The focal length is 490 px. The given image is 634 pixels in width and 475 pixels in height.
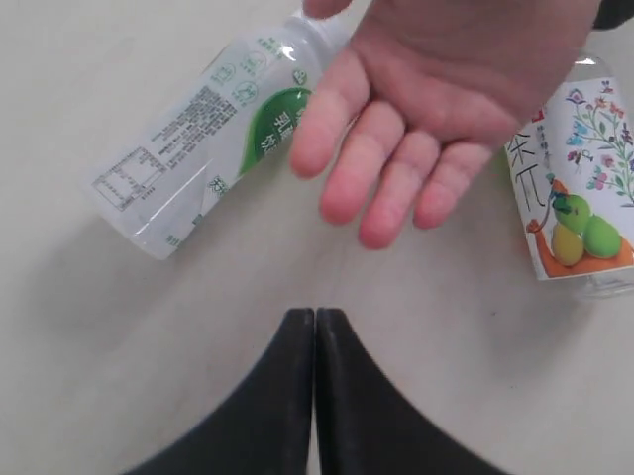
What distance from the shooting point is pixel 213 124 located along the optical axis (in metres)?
0.264

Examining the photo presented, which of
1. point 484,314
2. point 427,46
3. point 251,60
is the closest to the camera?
point 427,46

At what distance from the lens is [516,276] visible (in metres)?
0.326

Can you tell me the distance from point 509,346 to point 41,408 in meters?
0.287

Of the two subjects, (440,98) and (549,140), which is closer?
(440,98)

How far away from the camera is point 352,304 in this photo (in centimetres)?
31.2

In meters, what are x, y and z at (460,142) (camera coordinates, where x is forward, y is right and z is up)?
(0.208, 0.062, 0.031)

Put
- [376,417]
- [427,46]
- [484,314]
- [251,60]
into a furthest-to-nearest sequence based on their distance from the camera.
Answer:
[484,314] > [251,60] > [427,46] > [376,417]

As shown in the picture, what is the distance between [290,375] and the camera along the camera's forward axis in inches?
3.34

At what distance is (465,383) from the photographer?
31.0cm

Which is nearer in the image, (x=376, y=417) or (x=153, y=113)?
(x=376, y=417)

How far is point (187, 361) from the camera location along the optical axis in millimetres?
296

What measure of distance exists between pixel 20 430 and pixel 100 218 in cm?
12.9

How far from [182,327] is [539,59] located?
238 millimetres

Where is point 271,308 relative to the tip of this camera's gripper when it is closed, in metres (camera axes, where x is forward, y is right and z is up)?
(0.187, -0.029, -0.027)

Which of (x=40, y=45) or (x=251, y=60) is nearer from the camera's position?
(x=251, y=60)

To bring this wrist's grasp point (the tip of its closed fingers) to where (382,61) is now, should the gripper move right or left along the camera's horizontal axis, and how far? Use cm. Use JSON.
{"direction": "right", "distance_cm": 2.6}

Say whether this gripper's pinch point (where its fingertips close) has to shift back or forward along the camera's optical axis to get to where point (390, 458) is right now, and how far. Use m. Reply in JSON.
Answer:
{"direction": "back", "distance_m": 0.058}

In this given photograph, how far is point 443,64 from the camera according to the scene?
7.66 inches

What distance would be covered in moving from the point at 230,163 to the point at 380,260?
0.385 feet

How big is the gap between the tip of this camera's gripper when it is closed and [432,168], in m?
0.115

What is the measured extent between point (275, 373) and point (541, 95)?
0.166 meters

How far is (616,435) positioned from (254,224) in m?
0.269

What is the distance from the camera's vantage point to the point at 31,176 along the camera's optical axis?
306mm

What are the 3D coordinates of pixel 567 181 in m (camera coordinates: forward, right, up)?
(0.280, 0.143, 0.019)

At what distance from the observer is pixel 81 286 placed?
0.978 feet

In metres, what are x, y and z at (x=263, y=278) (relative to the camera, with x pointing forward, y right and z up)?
(0.309, -0.033, -0.040)
